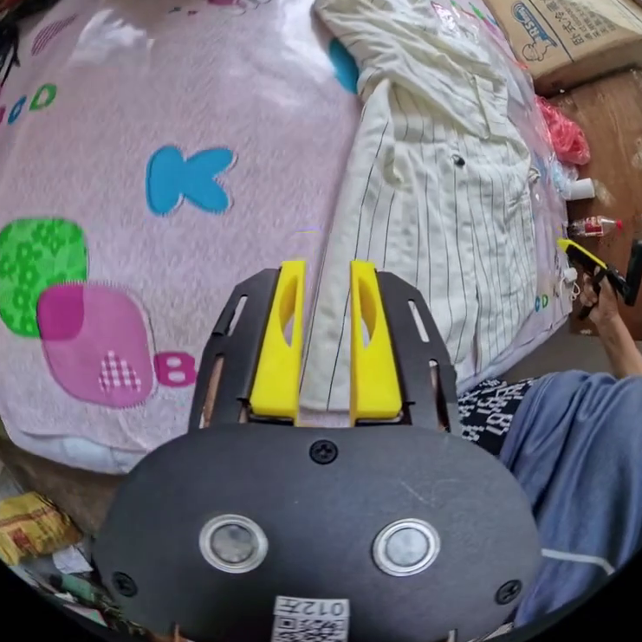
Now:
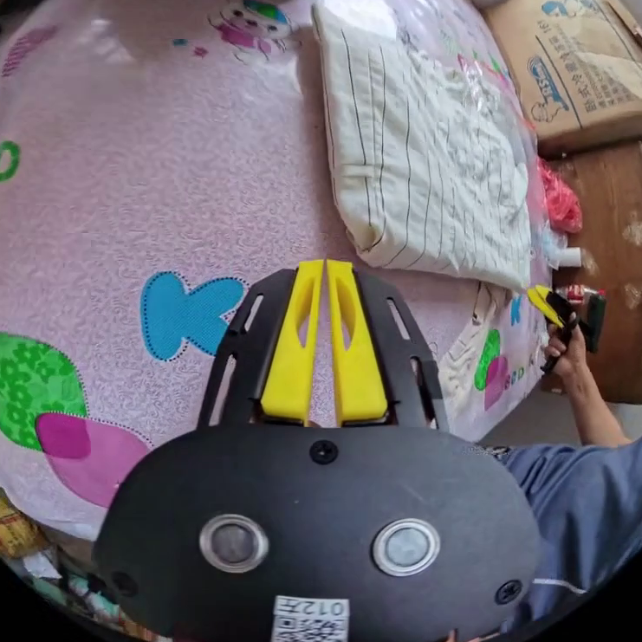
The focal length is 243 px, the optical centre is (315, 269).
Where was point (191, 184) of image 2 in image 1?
[190, 88]
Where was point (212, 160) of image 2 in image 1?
[206, 73]
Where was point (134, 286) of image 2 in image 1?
[142, 159]
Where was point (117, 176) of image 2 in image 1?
[134, 90]
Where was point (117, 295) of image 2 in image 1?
[127, 167]
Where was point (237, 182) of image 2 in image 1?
[226, 85]
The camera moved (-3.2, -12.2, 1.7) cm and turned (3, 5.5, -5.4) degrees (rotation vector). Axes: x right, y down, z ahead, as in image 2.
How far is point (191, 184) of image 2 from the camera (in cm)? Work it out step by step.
Same point in image 1: (190, 88)
Lens distortion: too large to triangulate
Estimated depth ≈ 17.2 cm
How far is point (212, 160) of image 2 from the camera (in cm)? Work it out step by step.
Same point in image 1: (206, 73)
Lens distortion: too large to triangulate
Estimated depth ≈ 17.9 cm
